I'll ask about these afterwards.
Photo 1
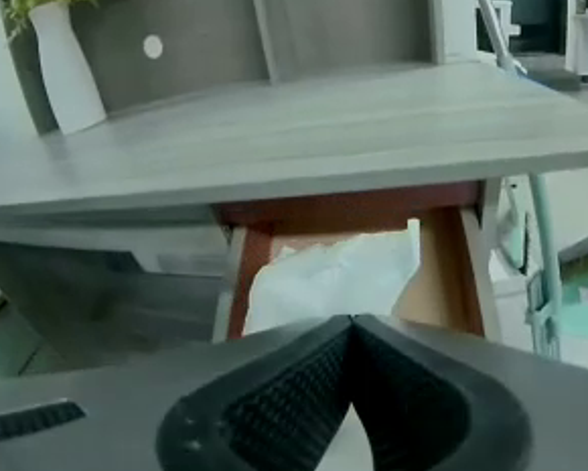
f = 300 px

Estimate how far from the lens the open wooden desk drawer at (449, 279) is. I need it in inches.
about 9.4 in
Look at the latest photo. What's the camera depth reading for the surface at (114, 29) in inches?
about 22.1 in
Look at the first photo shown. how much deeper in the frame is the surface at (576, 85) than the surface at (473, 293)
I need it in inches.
about 75.5 in
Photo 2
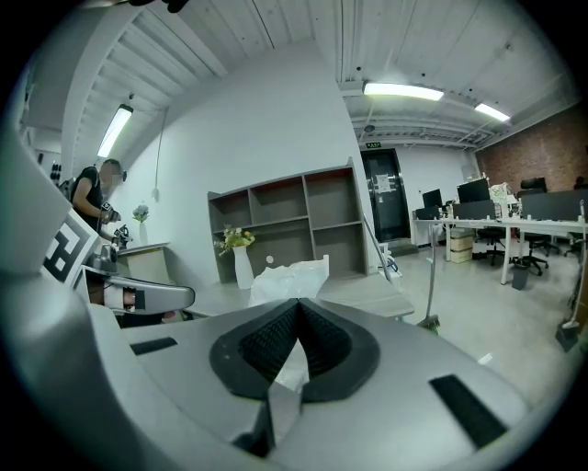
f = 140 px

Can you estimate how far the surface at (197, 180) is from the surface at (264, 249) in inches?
about 33.3 in
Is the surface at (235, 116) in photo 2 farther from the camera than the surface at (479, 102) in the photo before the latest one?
yes
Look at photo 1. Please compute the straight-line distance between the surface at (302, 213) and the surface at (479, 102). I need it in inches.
about 6.6 in
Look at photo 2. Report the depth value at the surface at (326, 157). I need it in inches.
about 30.4 in
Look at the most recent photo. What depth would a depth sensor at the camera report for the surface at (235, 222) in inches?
about 35.7 in
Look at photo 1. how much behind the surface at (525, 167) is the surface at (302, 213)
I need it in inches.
about 4.3 in
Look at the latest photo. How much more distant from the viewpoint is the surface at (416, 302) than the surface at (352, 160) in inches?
about 22.1 in
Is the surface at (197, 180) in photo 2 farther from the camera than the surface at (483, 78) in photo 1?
yes
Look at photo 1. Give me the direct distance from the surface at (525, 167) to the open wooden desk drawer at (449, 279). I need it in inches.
about 5.3 in
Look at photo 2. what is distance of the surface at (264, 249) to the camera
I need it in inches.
about 34.8 in
